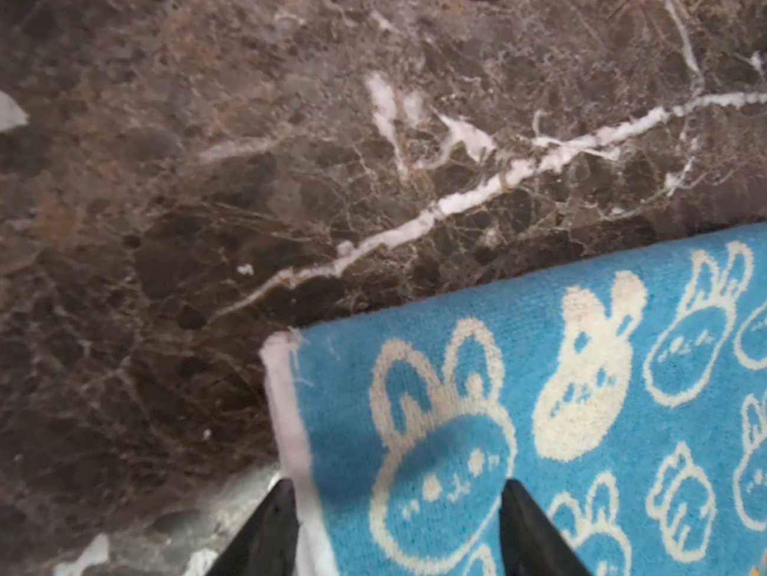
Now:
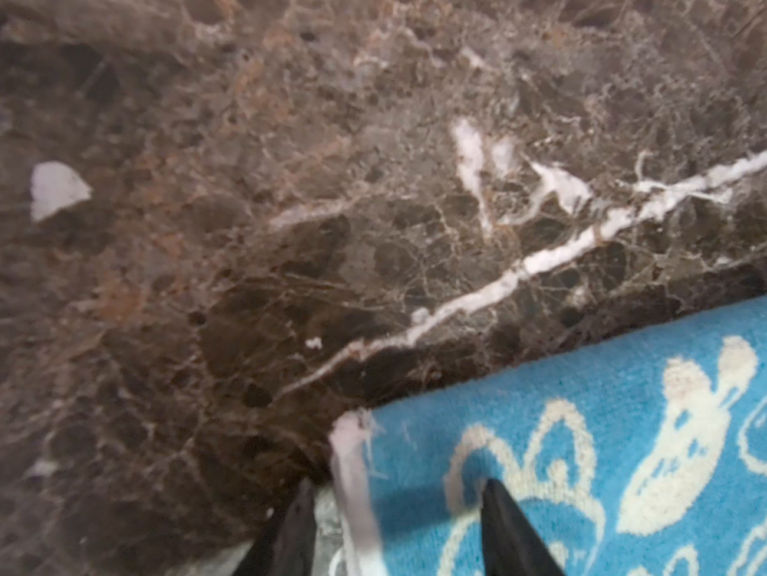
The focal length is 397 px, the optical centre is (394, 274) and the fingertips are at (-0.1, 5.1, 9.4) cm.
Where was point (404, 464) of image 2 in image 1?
[329, 374]
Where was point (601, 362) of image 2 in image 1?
[508, 289]
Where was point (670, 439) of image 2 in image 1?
[574, 362]
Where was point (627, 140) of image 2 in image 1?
[523, 100]
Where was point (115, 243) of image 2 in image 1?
[51, 167]
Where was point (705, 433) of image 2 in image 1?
[610, 362]
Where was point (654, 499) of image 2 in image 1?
[570, 425]
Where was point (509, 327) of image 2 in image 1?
[428, 262]
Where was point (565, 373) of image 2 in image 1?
[476, 297]
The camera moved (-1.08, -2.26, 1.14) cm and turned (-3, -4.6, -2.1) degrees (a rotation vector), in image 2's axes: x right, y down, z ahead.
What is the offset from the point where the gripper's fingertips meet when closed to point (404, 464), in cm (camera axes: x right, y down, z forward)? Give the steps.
Same point in image 1: (329, 374)
Lens distortion: small
With the camera's turn undone = (329, 374) rotated by (3, 4.6, 2.1) degrees = (359, 349)
Shift in y = 349 - 464 = -115 px
Pixels from centre = 349 - 274 = 75 px
Depth = (focal length × move down - pixels from centre × move ahead) / shift = (397 × (-2.26) - 75 × 1.14) / (-115) = (-897.22 - 85.5) / (-115) = -982.72 / (-115) = 8.5 cm
Right of the camera ≈ 0.2 cm
Down from the camera ≈ 3.8 cm
Offset = (right, down, depth) - fingertips = (0.2, 3.8, 8.5) - (-0.1, 5.1, 9.4) = (0.3, -1.3, -0.9) cm
Would the fingertips close on that exact spot? maybe
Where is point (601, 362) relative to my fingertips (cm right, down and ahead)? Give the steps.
Same point in image 1: (508, 289)
Lens distortion: small
With the camera's turn undone = (508, 289) rotated by (3, 4.6, 2.1) degrees = (543, 273)
Shift in y = 273 - 362 = -89 px
Pixels from centre = 273 - 274 = -1 px
Depth = (focal length × move down - pixels from centre × move ahead) / shift = (397 × (-2.26) - (-1) × 1.14) / (-89) = (-897.22 - (-1.14)) / (-89) = -896.08 / (-89) = 10.1 cm
Right of the camera = (x - centre x) × depth / focal length = (601 - 394) × 10.1 / 397 = 5.3 cm
Down from the camera = (y - centre y) × depth / focal length = (362 - 274) × 10.1 / 397 = 2.2 cm
Offset = (right, down, depth) - fingertips = (5.3, 2.2, 10.1) - (-0.1, 5.1, 9.4) = (5.4, -2.9, 0.7) cm
Would the fingertips close on that exact spot? no
